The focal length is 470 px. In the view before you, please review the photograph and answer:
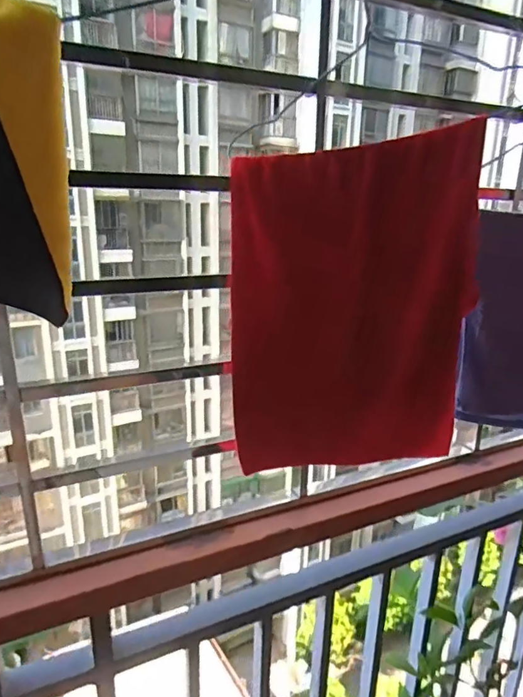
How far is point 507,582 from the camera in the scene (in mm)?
1011

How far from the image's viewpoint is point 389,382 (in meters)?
0.634

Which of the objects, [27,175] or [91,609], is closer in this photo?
[27,175]

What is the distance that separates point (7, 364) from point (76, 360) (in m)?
0.074

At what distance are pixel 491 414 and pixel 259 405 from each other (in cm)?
43.2

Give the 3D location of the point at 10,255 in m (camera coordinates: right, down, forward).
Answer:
(-0.248, -0.092, 0.465)

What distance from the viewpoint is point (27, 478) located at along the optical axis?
0.562 meters

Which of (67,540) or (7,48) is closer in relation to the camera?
(7,48)

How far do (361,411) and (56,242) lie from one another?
0.434 m

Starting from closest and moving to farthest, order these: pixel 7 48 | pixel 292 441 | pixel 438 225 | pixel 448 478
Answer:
pixel 7 48 → pixel 438 225 → pixel 292 441 → pixel 448 478

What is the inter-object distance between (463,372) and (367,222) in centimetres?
31.1

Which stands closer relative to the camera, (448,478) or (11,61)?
(11,61)

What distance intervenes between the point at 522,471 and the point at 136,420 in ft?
2.323

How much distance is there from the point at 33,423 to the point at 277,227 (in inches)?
14.73

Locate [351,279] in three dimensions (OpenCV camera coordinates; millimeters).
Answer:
(114, -87, 602)

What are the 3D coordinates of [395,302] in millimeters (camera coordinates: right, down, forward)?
(171, -59, 605)

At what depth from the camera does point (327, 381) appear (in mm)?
628

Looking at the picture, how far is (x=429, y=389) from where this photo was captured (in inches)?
25.13

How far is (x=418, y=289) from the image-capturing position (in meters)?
0.600

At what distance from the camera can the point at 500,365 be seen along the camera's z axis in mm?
812

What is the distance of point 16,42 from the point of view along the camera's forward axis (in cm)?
35.1

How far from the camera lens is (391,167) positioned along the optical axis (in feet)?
1.854

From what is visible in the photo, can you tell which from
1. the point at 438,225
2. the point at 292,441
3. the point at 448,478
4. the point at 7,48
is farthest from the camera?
the point at 448,478
